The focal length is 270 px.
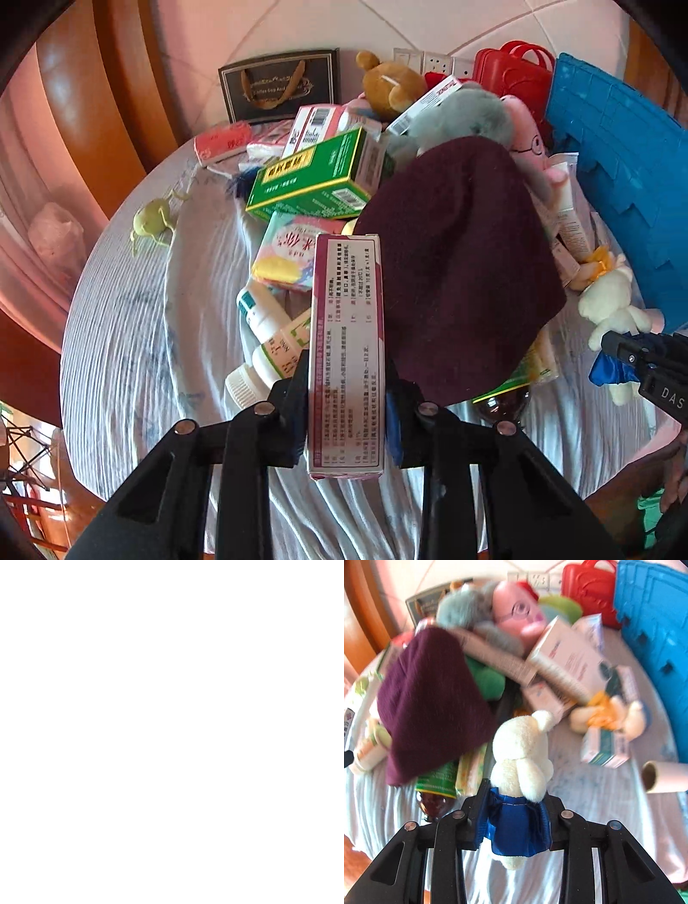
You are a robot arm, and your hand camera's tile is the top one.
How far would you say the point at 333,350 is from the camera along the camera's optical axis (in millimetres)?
92

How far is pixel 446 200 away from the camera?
17.1 cm

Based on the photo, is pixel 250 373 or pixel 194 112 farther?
pixel 194 112

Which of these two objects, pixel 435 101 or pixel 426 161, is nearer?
pixel 426 161

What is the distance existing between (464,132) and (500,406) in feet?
0.761

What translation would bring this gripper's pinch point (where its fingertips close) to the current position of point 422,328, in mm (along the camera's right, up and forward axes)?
(58, 9, 52)

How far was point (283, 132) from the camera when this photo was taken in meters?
0.372

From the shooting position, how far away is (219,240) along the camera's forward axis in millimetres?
308

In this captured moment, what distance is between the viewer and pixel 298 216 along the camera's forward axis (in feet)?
0.817

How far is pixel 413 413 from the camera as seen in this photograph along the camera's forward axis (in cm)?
7.4

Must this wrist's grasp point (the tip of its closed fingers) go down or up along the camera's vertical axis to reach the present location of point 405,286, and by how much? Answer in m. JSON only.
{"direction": "up", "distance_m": 0.038}

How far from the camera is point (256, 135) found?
493 mm

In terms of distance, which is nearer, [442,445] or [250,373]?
[442,445]

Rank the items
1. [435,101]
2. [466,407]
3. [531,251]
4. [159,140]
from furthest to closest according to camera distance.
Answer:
[159,140] → [435,101] → [466,407] → [531,251]

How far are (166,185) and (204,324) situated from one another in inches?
14.47

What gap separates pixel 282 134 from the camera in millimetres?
366

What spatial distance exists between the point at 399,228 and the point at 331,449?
14.3 centimetres

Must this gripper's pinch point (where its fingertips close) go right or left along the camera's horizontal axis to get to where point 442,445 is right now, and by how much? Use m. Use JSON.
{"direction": "right", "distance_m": 0.027}

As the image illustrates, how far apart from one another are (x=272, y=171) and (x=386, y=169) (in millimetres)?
122

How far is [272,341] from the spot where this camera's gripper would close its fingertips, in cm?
7.5

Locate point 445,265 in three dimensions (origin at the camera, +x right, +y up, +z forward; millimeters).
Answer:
(72, 18, 175)

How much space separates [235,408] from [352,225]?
17.7cm

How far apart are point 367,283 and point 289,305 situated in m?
0.164

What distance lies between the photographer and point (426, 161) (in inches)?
6.78

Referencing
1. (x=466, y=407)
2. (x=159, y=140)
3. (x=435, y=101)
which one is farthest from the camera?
(x=159, y=140)

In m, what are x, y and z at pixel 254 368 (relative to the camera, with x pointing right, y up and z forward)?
(-0.065, -0.056, 0.181)

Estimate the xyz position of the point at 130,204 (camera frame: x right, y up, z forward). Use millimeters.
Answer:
(-440, 181, 394)
